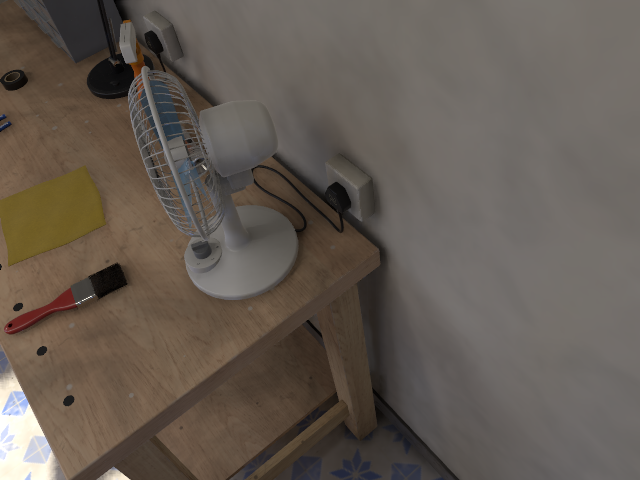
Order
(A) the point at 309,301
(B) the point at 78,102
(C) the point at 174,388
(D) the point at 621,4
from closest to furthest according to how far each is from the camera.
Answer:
(D) the point at 621,4 → (C) the point at 174,388 → (A) the point at 309,301 → (B) the point at 78,102

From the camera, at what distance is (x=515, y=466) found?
1.179 metres

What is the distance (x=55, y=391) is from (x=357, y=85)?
686 mm

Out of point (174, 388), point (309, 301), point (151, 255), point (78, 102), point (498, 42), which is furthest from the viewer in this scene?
point (78, 102)

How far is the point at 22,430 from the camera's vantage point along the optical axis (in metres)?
1.904

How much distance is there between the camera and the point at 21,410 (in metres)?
1.948

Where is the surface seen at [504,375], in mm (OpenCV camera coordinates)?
(304, 223, 981)

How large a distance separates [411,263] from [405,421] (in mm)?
798

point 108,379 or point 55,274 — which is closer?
point 108,379

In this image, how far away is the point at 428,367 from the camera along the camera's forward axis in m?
1.257

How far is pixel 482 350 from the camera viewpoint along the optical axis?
995 millimetres

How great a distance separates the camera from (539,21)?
51.8cm

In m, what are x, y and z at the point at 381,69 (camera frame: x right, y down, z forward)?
(0.078, -0.217, 0.758)

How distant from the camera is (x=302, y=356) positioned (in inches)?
65.49

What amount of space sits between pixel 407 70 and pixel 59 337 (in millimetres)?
747

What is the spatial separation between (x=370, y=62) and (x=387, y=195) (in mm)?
243

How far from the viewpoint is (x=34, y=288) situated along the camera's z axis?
1.115m

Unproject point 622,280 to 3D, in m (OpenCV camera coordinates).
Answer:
(0.315, 0.042, 0.622)

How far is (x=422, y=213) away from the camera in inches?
35.03

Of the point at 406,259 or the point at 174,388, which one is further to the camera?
the point at 406,259

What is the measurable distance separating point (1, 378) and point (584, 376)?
6.308 ft

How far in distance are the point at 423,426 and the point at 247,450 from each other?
457 mm

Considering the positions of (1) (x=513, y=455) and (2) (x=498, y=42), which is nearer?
(2) (x=498, y=42)
